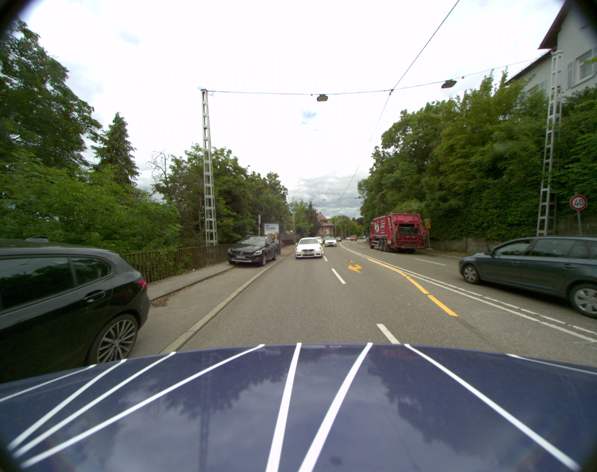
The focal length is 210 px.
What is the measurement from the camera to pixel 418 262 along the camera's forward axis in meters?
12.2

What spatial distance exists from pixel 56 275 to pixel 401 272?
948 centimetres

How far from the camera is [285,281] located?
305 inches

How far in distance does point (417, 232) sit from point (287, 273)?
13117 mm

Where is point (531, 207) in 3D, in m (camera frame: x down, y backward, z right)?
(-1.48, -10.12, 11.19)

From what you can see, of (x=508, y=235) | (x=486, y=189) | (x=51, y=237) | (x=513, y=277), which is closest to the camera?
(x=513, y=277)

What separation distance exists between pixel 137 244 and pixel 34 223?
2703 mm

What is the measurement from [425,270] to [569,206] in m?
5.84

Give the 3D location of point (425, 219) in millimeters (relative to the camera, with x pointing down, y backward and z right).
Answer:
(-1541, -16963, 10166)

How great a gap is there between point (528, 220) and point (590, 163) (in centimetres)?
289

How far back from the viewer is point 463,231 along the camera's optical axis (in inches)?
603

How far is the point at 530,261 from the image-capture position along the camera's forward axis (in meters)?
4.56

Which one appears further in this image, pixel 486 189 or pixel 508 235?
pixel 486 189

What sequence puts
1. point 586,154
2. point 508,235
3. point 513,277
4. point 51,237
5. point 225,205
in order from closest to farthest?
point 513,277 < point 51,237 < point 586,154 < point 508,235 < point 225,205

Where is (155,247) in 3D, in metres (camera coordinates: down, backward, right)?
(0.42, -9.46, -6.52)

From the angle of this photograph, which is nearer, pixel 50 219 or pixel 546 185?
pixel 50 219

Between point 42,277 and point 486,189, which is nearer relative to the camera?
point 42,277

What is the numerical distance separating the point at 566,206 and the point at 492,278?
7.33 m

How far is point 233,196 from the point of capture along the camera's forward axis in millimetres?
18565

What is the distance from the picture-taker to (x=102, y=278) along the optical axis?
7.95 feet

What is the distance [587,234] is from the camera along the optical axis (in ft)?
28.0

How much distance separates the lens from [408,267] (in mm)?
10237

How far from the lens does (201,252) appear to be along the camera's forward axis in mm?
9437
